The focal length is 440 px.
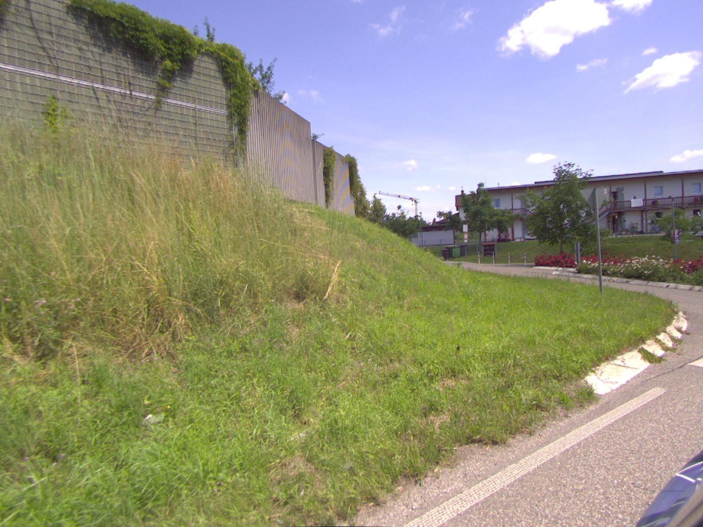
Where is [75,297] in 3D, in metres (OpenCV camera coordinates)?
(-2.47, 0.30, 3.84)

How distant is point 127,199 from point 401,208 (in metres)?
50.5

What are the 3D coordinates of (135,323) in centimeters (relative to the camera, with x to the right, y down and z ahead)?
(-210, 57, 418)

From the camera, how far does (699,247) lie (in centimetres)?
2935

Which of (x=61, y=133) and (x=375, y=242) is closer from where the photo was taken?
(x=61, y=133)

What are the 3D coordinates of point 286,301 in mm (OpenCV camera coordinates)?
(-885, 491, 5887)

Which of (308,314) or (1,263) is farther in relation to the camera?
(308,314)

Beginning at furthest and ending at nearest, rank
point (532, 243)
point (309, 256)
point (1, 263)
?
1. point (532, 243)
2. point (309, 256)
3. point (1, 263)

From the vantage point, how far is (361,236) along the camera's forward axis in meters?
10.8

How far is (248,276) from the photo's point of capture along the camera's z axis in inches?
220

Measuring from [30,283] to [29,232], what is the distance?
1.75ft

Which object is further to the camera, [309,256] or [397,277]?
[397,277]

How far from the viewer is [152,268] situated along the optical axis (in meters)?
4.42

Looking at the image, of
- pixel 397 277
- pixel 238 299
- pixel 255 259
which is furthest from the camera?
pixel 397 277

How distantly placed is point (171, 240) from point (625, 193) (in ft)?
195

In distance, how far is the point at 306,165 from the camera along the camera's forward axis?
49.1 ft

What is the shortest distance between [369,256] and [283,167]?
17.1 ft

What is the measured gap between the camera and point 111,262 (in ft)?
13.8

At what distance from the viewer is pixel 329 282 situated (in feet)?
20.6

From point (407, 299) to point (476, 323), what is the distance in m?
1.23

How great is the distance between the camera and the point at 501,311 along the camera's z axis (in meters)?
9.00

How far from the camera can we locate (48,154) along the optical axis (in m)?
5.76

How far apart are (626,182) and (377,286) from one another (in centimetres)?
5597
